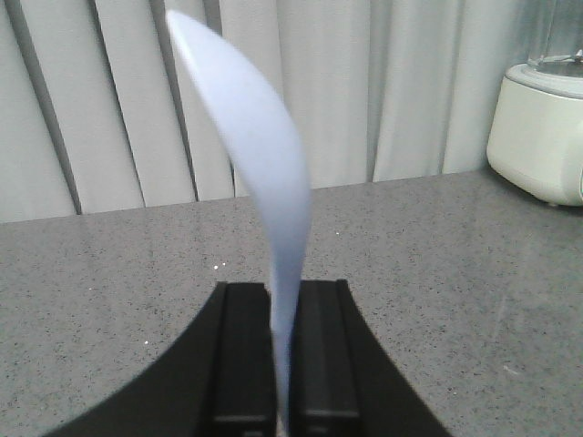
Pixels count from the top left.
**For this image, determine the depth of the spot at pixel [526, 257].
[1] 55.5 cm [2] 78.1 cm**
1

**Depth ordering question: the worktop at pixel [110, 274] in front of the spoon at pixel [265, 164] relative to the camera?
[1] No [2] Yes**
1

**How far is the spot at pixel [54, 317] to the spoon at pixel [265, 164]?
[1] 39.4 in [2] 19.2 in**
2

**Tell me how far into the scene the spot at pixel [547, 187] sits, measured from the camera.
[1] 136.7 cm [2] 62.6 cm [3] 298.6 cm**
2

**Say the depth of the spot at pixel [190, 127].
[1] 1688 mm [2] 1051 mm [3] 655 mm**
3

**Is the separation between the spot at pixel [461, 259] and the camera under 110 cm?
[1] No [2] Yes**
2

